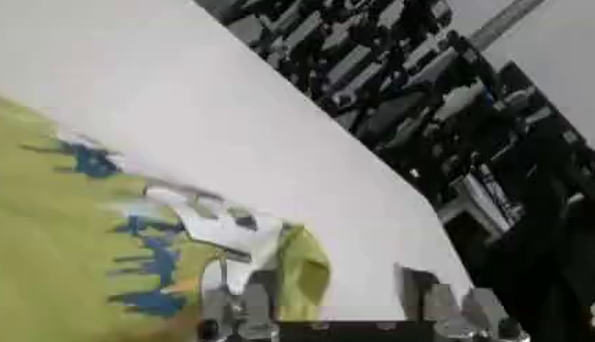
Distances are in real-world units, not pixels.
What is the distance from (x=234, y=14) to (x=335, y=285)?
68.0 centimetres

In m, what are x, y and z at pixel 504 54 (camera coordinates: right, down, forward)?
(0.907, -0.509, 1.952)

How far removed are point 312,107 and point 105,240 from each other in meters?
0.45

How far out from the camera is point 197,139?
0.35m

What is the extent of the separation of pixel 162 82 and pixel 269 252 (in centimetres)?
15.9

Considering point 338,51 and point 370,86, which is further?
point 370,86

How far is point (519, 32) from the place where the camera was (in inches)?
74.44

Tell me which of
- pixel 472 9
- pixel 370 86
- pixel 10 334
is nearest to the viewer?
pixel 10 334

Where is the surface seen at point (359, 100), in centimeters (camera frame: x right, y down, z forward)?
(21.0, -23.8, 153.9)

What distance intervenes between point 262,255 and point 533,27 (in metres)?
1.99

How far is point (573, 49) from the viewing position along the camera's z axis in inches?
77.98

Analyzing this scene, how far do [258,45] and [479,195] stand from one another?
42.88 inches

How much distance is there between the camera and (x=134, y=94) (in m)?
0.32

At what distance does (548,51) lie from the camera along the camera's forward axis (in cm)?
197.4

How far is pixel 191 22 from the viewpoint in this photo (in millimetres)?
492

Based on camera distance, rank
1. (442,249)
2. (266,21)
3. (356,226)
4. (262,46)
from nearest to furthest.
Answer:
1. (356,226)
2. (442,249)
3. (262,46)
4. (266,21)

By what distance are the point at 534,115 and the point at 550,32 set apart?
0.41m

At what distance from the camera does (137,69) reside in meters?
0.35

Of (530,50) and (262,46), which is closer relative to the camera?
(262,46)

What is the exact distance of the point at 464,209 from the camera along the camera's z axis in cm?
171.4

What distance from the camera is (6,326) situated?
167mm

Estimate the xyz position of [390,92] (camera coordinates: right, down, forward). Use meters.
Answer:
(0.323, -0.271, 1.557)

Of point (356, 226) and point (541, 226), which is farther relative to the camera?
point (541, 226)
